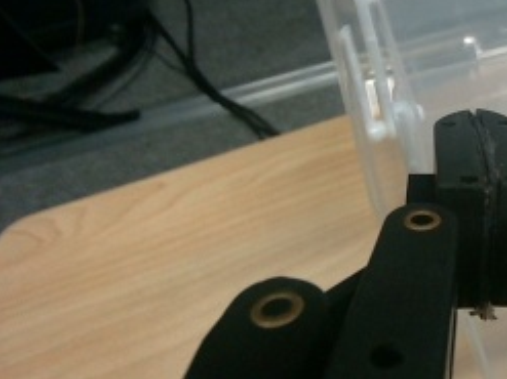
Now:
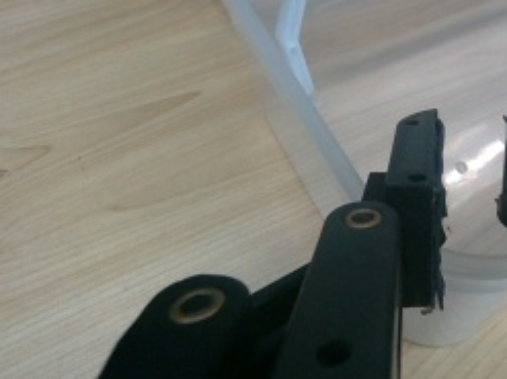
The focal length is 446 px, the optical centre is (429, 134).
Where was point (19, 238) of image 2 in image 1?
out of view
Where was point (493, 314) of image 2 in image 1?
out of view
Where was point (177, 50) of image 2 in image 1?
hidden
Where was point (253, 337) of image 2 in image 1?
on the gripper
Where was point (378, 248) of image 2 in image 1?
on the gripper
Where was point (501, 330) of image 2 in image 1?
out of view
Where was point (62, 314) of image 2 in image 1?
out of view
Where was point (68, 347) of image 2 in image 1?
out of view
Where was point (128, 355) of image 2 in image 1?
on the gripper
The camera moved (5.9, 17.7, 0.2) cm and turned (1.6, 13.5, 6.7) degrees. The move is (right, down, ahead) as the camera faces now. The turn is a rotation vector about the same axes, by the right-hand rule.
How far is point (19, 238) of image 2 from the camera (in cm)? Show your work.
In image 1: out of view, so can't triangulate
Depth by eye ≈ 18.9 cm
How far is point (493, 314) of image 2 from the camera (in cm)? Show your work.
In image 1: out of view, so can't triangulate
Depth by eye ≈ 19.2 cm
